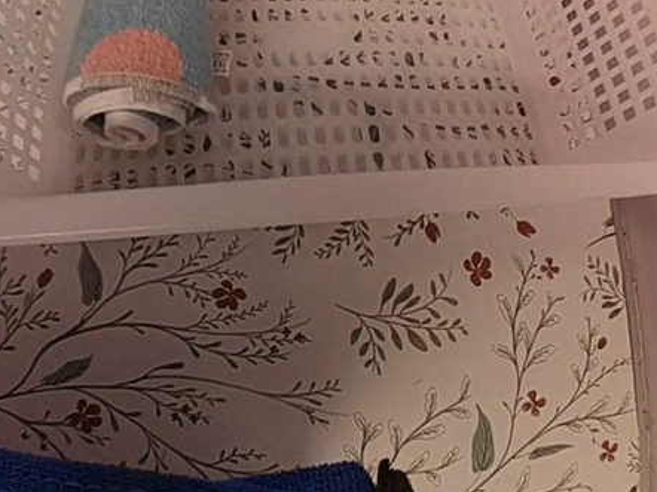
- Can you estimate how far the point at (x=512, y=103) is from the point at (x=131, y=281)? Measure in m.
- Approximately 0.233 metres
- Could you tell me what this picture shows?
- A white perforated plastic basket with a rolled-up cloth inside sits on a pale surface patterned with leaves and small red flowers, with some dark blue fabric at the bottom edge.
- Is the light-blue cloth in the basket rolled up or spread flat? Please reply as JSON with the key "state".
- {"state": "rolled up"}
- What distance is there between the light-blue towel @ (x=141, y=12) and the white basket @ (x=602, y=42)? Measure in m.
- Approximately 0.236 metres
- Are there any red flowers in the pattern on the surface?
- Yes, the pattern includes small red flowers.
